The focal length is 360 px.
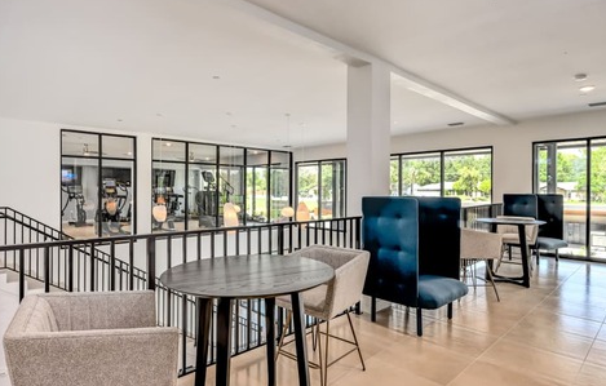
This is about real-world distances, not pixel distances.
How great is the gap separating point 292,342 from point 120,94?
439cm

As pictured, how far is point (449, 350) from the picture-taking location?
2.90m

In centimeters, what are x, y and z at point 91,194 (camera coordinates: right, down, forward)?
(-474, 4, 799)

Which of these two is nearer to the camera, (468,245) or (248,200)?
(468,245)

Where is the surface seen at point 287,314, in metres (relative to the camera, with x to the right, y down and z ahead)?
(-0.11, 0.88, 2.58)

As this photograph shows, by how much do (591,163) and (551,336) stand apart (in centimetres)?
499

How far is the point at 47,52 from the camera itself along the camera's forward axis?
3.65 metres

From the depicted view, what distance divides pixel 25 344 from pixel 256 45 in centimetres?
311

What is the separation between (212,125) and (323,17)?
5154 millimetres

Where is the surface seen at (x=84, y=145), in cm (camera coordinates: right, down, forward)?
(-483, -105, 793)

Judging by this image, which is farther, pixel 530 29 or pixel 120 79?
pixel 120 79

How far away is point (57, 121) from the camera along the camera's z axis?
7.15 metres

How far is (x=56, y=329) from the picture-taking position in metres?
1.59

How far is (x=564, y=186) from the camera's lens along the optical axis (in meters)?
6.95

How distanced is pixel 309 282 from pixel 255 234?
27.8 feet

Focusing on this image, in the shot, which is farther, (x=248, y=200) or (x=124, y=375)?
(x=248, y=200)

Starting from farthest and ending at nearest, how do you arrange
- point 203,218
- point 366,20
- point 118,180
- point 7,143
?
1. point 203,218
2. point 118,180
3. point 7,143
4. point 366,20

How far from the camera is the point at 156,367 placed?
1341 mm

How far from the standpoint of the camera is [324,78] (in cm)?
459

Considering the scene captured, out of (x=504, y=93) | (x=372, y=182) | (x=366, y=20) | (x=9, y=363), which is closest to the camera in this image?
(x=9, y=363)

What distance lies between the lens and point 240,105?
5971mm

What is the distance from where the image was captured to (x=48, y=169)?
7.26 meters

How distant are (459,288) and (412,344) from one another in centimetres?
74
